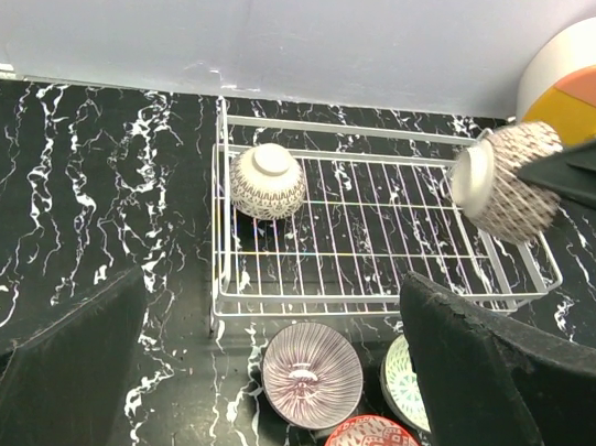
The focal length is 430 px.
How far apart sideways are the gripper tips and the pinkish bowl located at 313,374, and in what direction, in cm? 4.4 cm to the right
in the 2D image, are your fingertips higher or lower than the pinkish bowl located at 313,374 higher
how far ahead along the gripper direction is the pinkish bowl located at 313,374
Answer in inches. 4.3 in
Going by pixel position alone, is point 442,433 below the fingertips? yes
